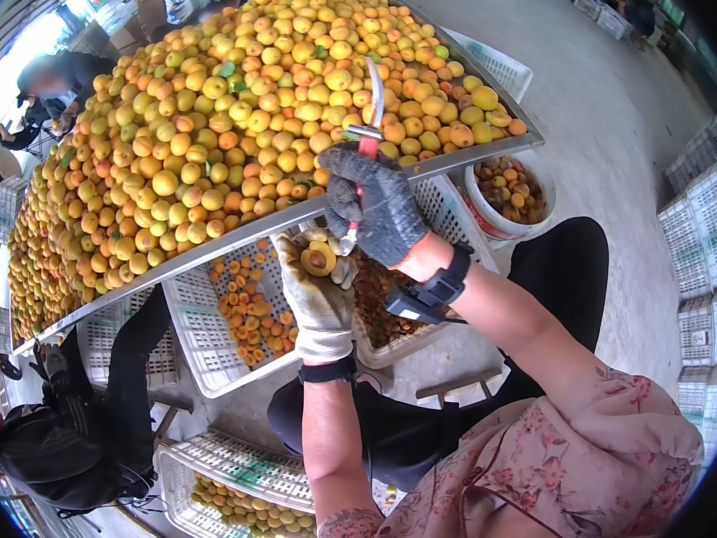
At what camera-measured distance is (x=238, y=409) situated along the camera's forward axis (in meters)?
0.755

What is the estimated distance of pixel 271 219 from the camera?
409 mm

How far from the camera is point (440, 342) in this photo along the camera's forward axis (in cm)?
77.2

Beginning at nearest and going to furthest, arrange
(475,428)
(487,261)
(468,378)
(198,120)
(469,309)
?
(469,309), (475,428), (198,120), (487,261), (468,378)

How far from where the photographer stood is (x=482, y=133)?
408 mm

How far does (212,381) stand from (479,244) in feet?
2.338

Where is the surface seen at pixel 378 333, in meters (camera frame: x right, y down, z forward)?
(0.056, 0.181, 0.756)

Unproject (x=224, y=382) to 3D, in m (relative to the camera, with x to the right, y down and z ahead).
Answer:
(-0.346, 0.303, 0.622)

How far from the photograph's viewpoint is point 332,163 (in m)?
0.234

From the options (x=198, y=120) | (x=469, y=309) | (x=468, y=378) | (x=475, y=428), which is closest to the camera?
(x=469, y=309)

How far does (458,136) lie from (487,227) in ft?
1.075

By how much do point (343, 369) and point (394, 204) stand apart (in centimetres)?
19.0

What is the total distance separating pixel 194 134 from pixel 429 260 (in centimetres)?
47.8

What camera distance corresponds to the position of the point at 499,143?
411 millimetres

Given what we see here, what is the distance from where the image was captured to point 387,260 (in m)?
0.264

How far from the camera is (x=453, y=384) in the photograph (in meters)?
0.736

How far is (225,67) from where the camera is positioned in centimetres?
38.0

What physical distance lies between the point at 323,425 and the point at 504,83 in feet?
3.972

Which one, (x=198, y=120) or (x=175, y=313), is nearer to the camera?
(x=198, y=120)

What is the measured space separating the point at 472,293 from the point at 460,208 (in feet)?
1.248

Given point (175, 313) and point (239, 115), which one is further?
point (175, 313)

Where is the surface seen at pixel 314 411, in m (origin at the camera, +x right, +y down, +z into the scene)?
(-0.049, 0.170, 0.293)

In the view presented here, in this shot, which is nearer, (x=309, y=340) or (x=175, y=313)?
(x=309, y=340)
